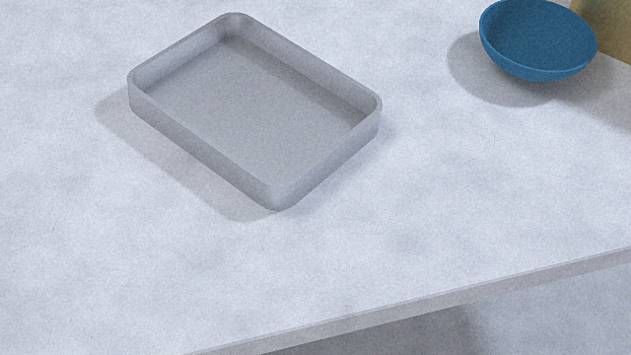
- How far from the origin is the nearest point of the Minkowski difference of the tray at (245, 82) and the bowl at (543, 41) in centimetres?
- roughly 15 centimetres
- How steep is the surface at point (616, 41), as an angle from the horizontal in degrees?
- roughly 90°
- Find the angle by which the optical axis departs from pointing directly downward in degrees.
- roughly 42°
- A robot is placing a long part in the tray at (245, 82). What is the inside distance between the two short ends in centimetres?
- roughly 21 centimetres
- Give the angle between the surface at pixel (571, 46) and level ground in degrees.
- roughly 44°
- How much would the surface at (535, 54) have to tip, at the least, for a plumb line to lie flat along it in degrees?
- roughly 90°
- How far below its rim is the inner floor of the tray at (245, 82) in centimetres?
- roughly 3 centimetres
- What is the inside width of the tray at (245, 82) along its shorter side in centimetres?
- roughly 16 centimetres
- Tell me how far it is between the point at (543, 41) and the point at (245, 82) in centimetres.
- roughly 36 centimetres
